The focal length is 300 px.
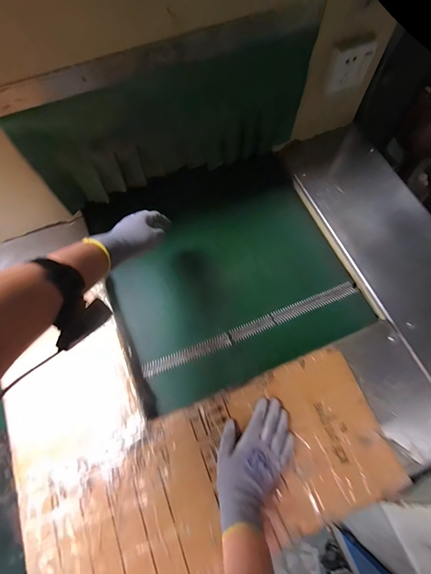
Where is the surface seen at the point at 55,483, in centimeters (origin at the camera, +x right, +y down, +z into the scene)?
(-26.5, 32.6, 50.2)

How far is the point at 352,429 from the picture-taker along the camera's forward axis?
0.527 metres

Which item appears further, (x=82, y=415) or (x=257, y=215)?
(x=257, y=215)

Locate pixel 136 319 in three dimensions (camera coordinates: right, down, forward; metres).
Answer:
(-0.173, 0.072, 0.668)

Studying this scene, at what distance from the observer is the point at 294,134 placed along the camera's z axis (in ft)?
2.480

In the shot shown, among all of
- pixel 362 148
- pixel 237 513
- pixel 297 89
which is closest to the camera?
pixel 237 513

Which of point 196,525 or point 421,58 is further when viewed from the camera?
point 421,58

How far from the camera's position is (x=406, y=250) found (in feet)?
2.368

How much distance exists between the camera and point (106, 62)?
17.26 inches

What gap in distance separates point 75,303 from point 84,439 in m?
0.310

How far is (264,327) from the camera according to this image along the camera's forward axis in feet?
2.069

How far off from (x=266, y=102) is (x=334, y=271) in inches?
15.71

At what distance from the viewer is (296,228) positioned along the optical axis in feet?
2.416

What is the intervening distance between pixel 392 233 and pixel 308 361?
0.403m

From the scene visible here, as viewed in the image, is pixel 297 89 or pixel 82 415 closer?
pixel 82 415

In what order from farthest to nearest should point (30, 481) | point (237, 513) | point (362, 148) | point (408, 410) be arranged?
point (362, 148) → point (408, 410) → point (30, 481) → point (237, 513)

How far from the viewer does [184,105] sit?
0.574 metres

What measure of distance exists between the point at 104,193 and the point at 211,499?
61.8 centimetres

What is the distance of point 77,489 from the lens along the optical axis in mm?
498

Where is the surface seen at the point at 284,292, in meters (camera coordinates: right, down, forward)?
(0.157, 0.013, 0.691)

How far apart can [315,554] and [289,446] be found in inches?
34.07

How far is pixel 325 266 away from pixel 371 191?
9.42 inches

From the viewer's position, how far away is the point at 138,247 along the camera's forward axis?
1.516ft
